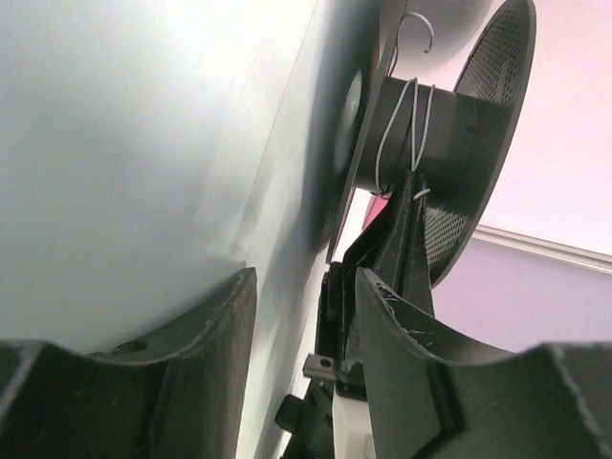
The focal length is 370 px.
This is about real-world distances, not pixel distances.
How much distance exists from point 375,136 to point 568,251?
0.74m

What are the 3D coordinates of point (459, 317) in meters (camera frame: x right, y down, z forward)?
(0.329, 0.187, 0.815)

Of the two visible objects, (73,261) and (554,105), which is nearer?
(73,261)

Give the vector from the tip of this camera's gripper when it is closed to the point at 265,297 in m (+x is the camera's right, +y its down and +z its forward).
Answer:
(-0.021, 0.016, 0.043)

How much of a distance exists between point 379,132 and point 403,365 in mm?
198

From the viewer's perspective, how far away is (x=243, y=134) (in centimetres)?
12.0

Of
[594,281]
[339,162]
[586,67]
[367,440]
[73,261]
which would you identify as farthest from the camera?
[594,281]

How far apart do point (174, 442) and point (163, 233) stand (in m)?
0.05

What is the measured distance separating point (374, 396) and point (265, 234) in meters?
0.08

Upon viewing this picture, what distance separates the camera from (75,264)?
6.7 cm

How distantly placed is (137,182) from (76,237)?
1.7 centimetres

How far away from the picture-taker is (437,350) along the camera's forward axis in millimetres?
72

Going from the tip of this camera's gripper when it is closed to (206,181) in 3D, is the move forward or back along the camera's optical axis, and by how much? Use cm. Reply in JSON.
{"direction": "back", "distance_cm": 4.4}

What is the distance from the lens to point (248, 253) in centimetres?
15.3

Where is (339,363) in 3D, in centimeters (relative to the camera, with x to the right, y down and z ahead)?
(1.7, 7.2, 20.5)

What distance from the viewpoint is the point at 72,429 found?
0.135 feet

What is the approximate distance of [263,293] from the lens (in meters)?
0.19

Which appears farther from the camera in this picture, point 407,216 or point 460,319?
point 460,319

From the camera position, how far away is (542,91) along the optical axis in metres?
0.72

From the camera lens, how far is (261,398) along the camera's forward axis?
0.24 m

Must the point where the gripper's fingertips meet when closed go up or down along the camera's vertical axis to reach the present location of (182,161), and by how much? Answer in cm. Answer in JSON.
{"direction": "up", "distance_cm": 3.5}

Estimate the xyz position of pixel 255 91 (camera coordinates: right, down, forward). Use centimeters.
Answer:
(-1.7, -4.6, 12.0)

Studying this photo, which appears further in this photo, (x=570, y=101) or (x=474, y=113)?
(x=570, y=101)

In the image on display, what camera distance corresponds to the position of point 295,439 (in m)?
0.30

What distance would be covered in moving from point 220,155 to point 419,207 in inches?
6.01

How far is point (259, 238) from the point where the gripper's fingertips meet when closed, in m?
0.03

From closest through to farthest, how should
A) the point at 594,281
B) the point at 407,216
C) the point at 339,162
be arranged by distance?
the point at 407,216
the point at 339,162
the point at 594,281
